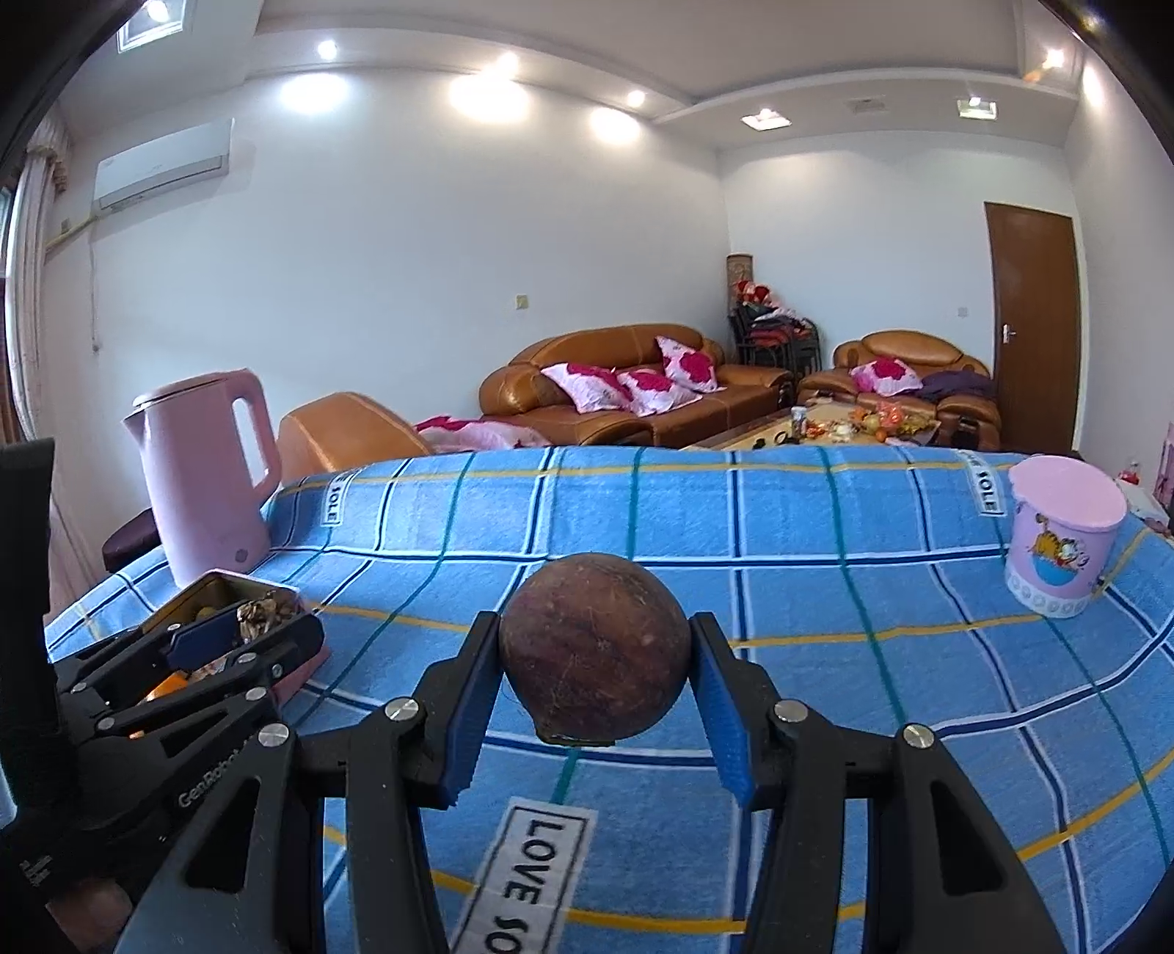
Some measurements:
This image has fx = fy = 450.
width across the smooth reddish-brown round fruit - 44 millimetres
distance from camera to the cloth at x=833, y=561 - 285 millimetres
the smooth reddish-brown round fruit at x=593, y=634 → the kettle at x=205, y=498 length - 455 millimetres
